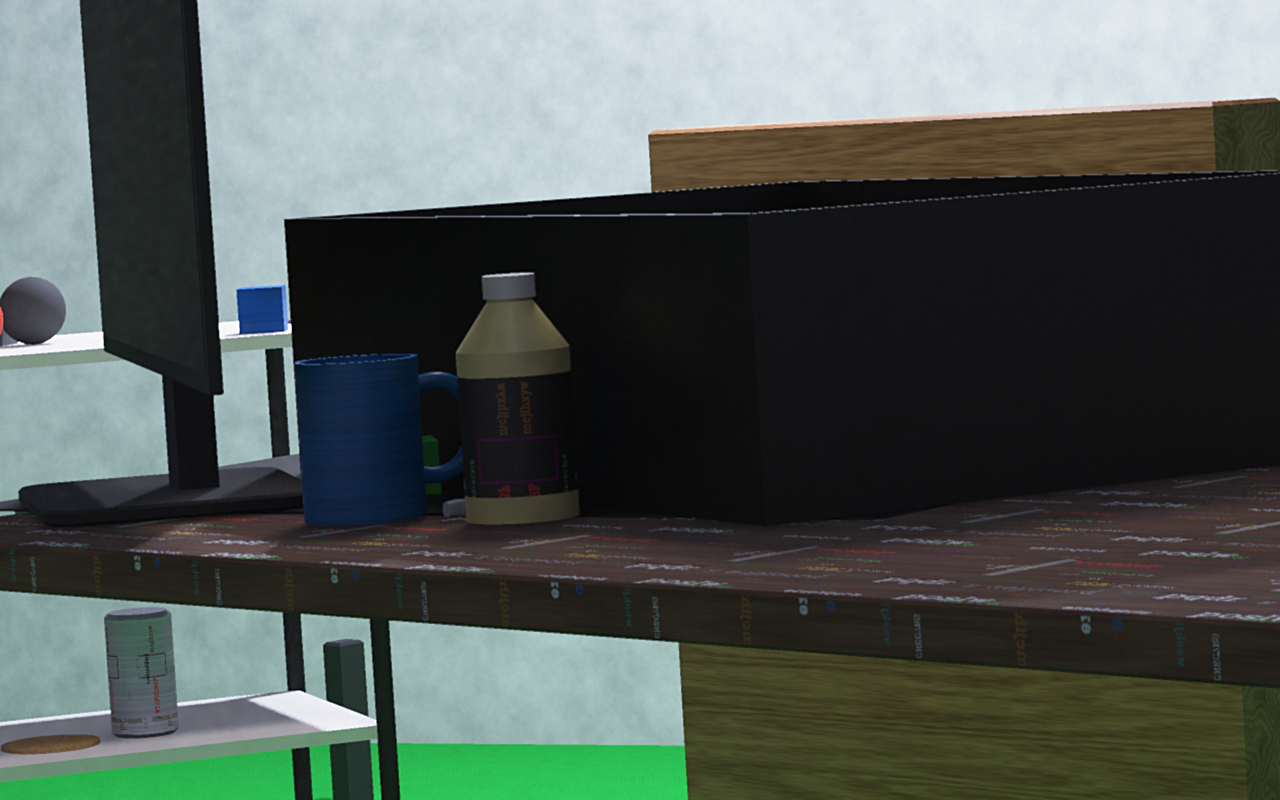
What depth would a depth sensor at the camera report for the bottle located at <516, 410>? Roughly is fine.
The range from the camera to the bottle located at <516, 410> is 2.4 m.

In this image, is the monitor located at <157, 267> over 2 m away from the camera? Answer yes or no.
yes

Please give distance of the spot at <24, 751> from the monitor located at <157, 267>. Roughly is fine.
From the spot at <24, 751> to the monitor located at <157, 267> it is 1.6 m.

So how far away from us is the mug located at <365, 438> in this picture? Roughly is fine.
The distance between the lens and the mug located at <365, 438> is 2.5 m.

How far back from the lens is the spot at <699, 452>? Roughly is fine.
The distance from the camera to the spot at <699, 452> comes out to 2.4 m.

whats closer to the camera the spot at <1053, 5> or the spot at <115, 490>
Of the spot at <1053, 5> and the spot at <115, 490>, the one in front from the camera's view is the spot at <115, 490>.

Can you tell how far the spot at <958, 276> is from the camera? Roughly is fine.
The distance from the camera to the spot at <958, 276> comes out to 2.4 m.

